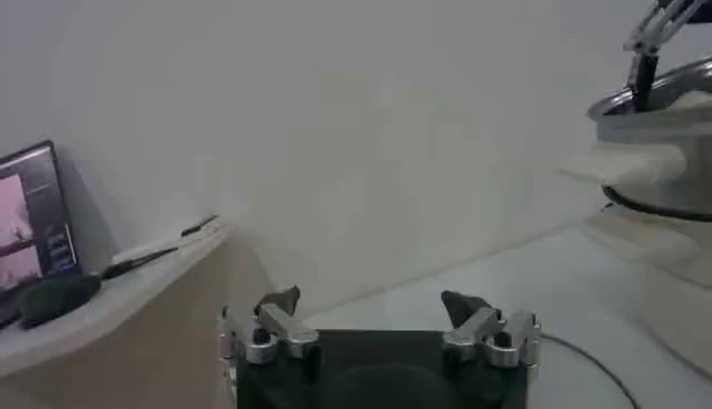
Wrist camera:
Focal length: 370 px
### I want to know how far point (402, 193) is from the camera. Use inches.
24.2

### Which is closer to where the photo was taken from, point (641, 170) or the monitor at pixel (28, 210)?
point (641, 170)

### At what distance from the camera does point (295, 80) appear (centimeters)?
58.1

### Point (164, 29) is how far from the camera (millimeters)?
574

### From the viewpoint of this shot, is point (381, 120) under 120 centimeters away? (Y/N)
Y

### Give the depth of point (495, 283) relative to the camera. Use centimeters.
53.9

